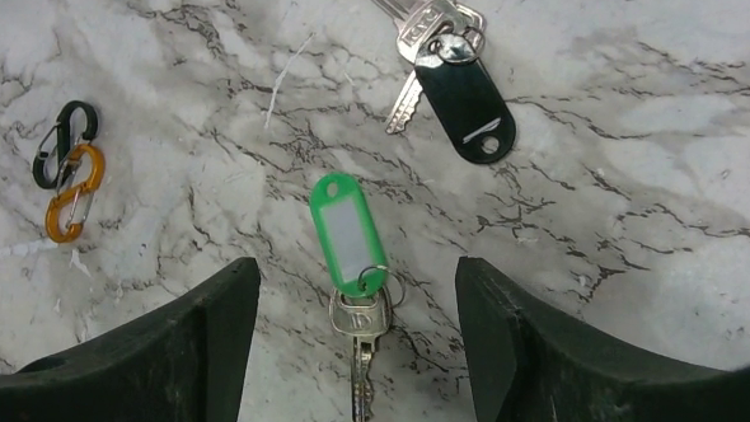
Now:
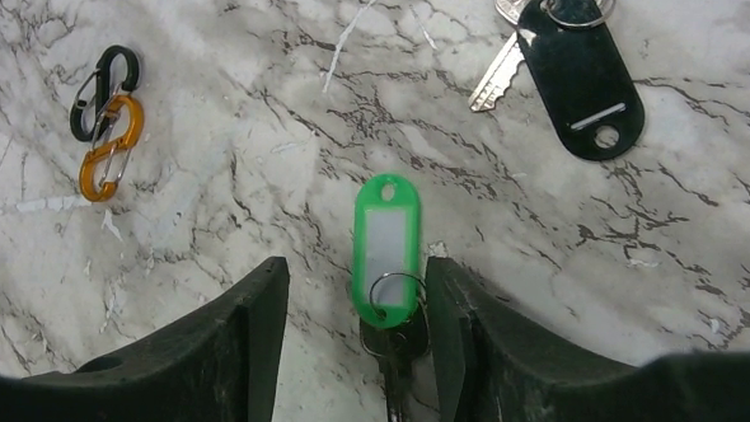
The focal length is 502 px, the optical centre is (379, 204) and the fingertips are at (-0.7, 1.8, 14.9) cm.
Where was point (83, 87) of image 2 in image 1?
[44, 139]
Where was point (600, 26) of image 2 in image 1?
[476, 60]
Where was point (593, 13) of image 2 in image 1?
[469, 51]
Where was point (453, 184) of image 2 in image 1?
[378, 194]
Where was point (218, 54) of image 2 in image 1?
[170, 102]
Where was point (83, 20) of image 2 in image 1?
[39, 80]
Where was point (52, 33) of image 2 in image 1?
[9, 93]
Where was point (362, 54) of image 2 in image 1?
[295, 94]
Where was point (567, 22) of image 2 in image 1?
[452, 59]
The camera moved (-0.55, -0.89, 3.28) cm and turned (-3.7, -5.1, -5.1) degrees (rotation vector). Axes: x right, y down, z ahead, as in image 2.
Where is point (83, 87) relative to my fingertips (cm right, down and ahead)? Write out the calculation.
In image 1: (44, 139)
Lens distortion: small
Without the rotation = (44, 139) rotated by (3.7, 5.1, 5.1) degrees = (110, 83)
Shift in x = 110 - 83 = 27 px
Pixels from centre = 110 - 379 = -269 px
Depth = (focal length × move right - pixels from centre × move ahead) / shift = (502 × (-0.55) - (-269) × 3.28) / 27 = (-276.1 - (-882.32)) / 27 = 606.22 / 27 = 22.5 cm
Right of the camera ≈ -13.5 cm
Down from the camera ≈ -5.3 cm
Offset = (right, down, depth) - fingertips = (-13.5, -5.3, 22.5) - (-0.7, 1.8, 14.9) = (-12.8, -7.1, 7.6) cm
Between the fingers? no
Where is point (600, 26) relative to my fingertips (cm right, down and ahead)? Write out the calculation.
In image 1: (476, 60)
Lens distortion: small
Without the rotation = (476, 60) rotated by (3.7, 5.1, 5.1) degrees = (540, 32)
Shift in x = 540 - 600 = -60 px
Pixels from centre = 540 - 379 = 161 px
Depth = (focal length × move right - pixels from centre × move ahead) / shift = (502 × (-0.55) - 161 × 3.28) / (-60) = (-276.1 - 528.08) / (-60) = -804.18 / (-60) = 13.4 cm
Right of the camera = (x - centre x) × depth / focal length = (600 - 379) × 13.4 / 502 = 5.9 cm
Down from the camera = (y - centre y) × depth / focal length = (26 - 204) × 13.4 / 502 = -4.8 cm
Offset = (right, down, depth) - fingertips = (5.9, -4.8, 13.4) - (-0.7, 1.8, 14.9) = (6.6, -6.6, -1.5) cm
Between the fingers? no
